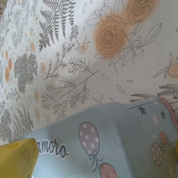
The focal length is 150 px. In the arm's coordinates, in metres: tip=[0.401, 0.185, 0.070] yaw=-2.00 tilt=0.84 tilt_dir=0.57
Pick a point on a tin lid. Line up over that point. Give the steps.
Tin lid: pixel (111, 136)
Spot straight below the gripper: (106, 144)
Gap right in the image ≈ 0.022 m
Gap up in the image ≈ 0.016 m
Image right, in the arm's axes = (cos(yaw), sin(yaw)) = (cos(-2.00), sin(-2.00)) = (-0.416, -0.909)
Image up, in the arm's axes = (-sin(yaw), cos(yaw)) = (0.909, -0.416)
Move = gap right * image right + gap up * image up = 0.022 * (-0.416, -0.909) + 0.016 * (0.909, -0.416) = (0.005, -0.027) m
Goal = tip + move = (0.401, 0.185) + (0.005, -0.027) = (0.406, 0.158) m
Length of the move = sqrt(0.005^2 + (-0.027)^2) = 0.027 m
Lined up before moving (within 0.02 m)? 0.027 >= 0.02, so no
